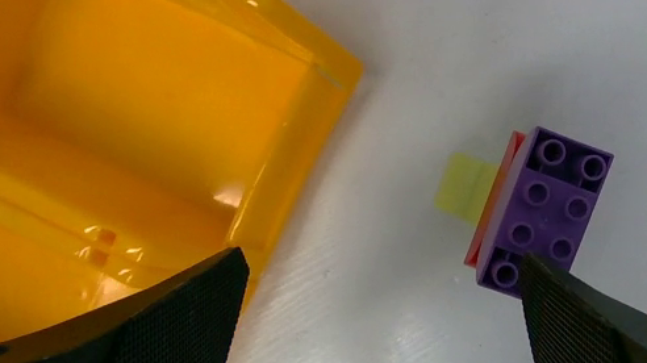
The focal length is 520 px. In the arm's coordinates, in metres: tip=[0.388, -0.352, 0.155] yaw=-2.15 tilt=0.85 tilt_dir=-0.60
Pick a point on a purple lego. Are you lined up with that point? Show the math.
Purple lego: at (547, 200)
Spot straight below the gripper: (386, 223)
Offset right in the picture ≈ 0.060 m
Offset up in the picture ≈ 0.016 m
Picture right, in the arm's axes = (cos(yaw), sin(yaw)) = (cos(-2.15), sin(-2.15)) = (-0.547, -0.837)
Picture up, in the arm's axes = (-sin(yaw), cos(yaw)) = (0.837, -0.547)
Move = offset right × picture right + offset up × picture up = 0.060 × (-0.547, -0.837) + 0.016 × (0.837, -0.547) = (-0.019, -0.059) m
New position = tip + move = (0.388, -0.352) + (-0.019, -0.059) = (0.369, -0.411) m
Distance to move = √((-0.019)² + (-0.059)²) = 0.062 m
Lined up (within 0.02 m)? 0.062 ≥ 0.02, so no
